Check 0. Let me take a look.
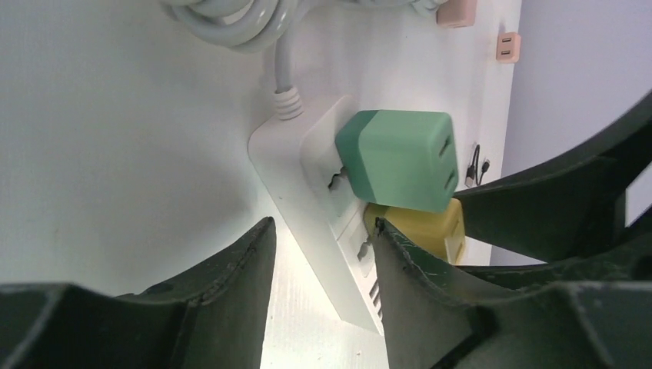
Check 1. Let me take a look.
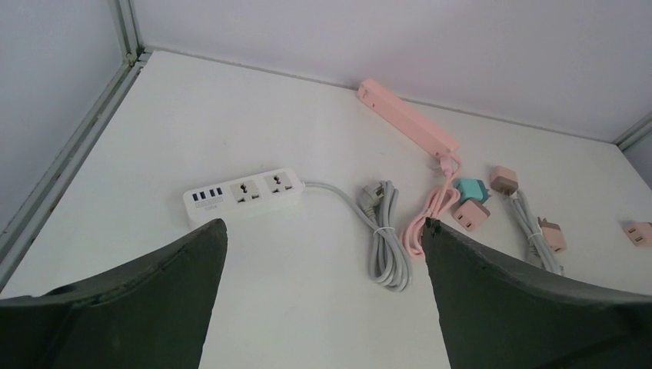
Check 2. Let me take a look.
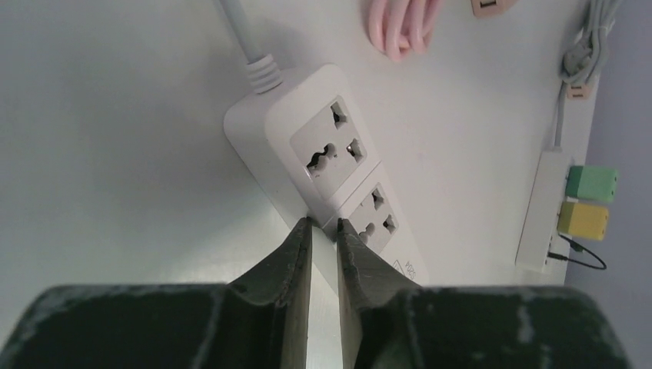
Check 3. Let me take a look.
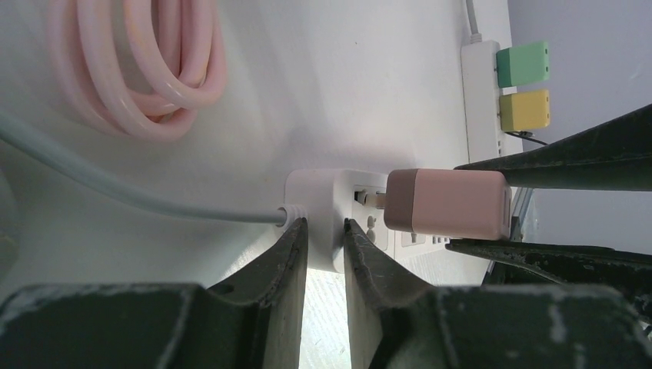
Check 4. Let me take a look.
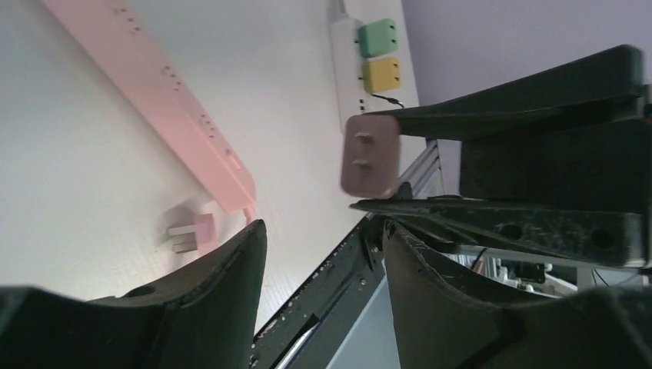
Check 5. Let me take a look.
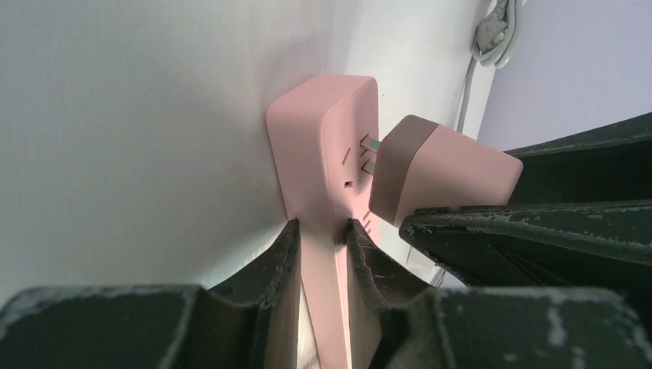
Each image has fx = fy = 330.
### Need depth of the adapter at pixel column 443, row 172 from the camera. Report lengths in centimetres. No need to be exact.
That's 11 cm.

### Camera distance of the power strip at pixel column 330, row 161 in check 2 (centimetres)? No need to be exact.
I'd say 14 cm.

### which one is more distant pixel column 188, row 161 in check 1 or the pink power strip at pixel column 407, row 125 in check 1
The pink power strip at pixel column 407, row 125 in check 1 sits farther back.

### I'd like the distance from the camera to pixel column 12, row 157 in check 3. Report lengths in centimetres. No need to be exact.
Its depth is about 9 cm.

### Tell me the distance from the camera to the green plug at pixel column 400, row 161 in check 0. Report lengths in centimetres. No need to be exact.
Somewhere near 13 cm.

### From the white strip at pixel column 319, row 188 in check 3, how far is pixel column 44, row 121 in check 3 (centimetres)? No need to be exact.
Approximately 10 cm.

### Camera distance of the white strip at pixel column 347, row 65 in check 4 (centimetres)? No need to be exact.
It's 45 cm away.

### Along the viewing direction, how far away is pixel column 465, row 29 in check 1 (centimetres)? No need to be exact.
That's 62 cm.

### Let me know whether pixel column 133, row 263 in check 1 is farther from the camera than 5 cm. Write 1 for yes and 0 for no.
1

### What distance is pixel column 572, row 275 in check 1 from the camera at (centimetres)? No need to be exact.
About 53 cm.

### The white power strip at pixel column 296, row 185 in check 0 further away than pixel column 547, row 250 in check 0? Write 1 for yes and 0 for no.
0

